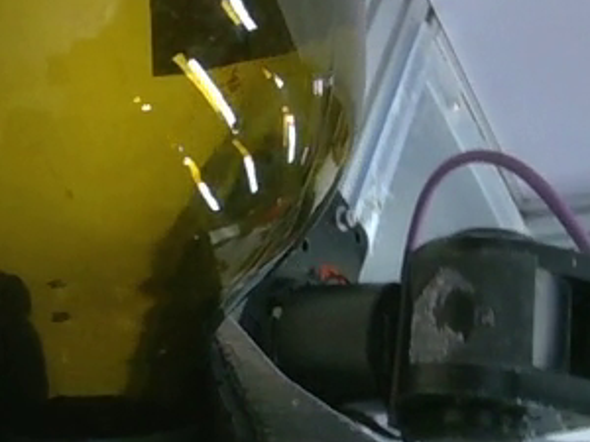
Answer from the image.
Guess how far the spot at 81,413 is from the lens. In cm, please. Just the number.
10.3
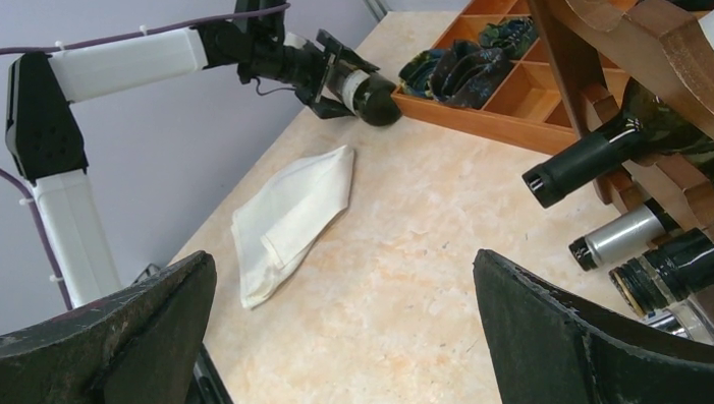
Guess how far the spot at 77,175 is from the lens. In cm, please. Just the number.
47.8
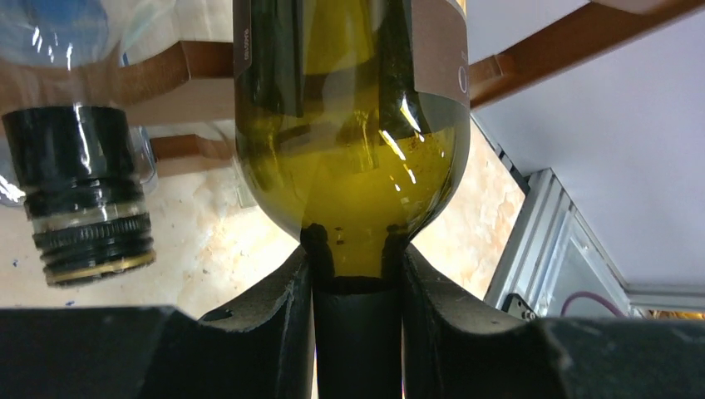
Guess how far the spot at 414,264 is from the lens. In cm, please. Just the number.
11.0
